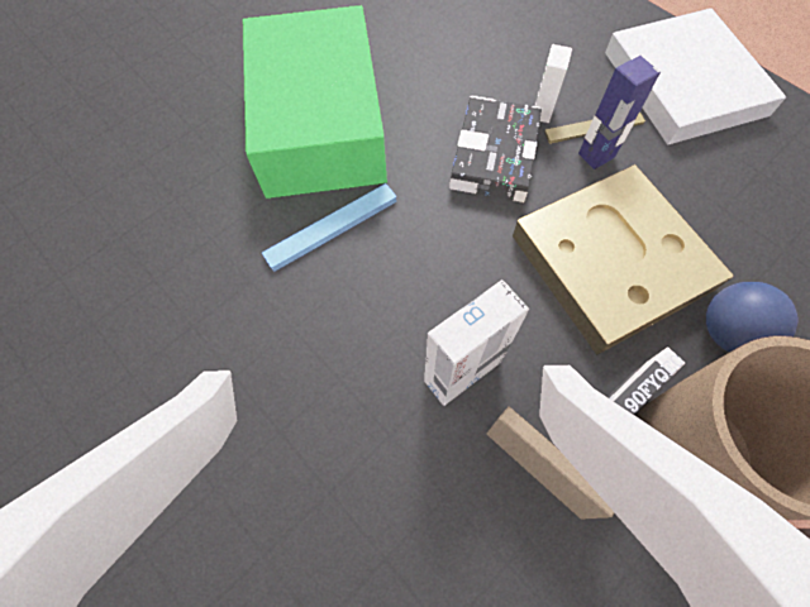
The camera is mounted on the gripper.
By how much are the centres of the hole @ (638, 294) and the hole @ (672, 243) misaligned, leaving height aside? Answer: 5 centimetres.
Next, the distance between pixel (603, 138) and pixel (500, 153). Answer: 8 centimetres.
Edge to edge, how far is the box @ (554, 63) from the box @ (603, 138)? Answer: 4 centimetres.
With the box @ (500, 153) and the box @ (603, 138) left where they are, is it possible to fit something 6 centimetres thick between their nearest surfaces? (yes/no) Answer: No.
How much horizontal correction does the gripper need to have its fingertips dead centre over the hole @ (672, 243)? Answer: 25 centimetres.
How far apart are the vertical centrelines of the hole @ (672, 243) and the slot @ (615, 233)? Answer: 4 centimetres.
